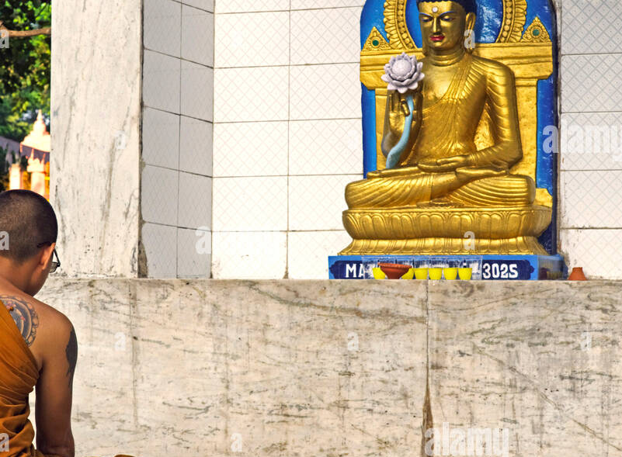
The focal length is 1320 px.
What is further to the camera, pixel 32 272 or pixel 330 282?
pixel 330 282

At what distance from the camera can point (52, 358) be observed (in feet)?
14.6

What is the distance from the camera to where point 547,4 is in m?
10.3

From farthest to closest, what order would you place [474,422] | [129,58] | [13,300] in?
[129,58] → [474,422] → [13,300]

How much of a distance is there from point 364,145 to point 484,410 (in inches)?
137

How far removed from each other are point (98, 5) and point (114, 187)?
1.31m

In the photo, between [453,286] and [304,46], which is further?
[304,46]

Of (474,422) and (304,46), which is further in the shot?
(304,46)

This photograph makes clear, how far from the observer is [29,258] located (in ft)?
15.0

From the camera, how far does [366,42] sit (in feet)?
34.9

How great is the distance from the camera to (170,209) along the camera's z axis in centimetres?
995

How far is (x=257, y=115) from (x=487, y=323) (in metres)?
3.72

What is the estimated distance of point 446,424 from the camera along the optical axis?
25.3 feet

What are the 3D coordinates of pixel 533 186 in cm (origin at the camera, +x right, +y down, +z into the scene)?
(168, -32, 1017)

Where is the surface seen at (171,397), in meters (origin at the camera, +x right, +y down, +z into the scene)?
(-0.86, 1.05, 8.13)

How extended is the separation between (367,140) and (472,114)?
2.77 feet

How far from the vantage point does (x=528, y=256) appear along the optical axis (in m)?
9.73

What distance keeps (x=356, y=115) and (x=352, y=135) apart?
16 cm

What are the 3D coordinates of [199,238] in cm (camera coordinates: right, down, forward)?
(-88, 8, 1052)

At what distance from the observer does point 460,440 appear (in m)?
7.68

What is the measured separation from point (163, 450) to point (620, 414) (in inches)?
108

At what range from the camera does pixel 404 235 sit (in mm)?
10185

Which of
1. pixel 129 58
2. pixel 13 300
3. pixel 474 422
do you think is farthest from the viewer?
pixel 129 58
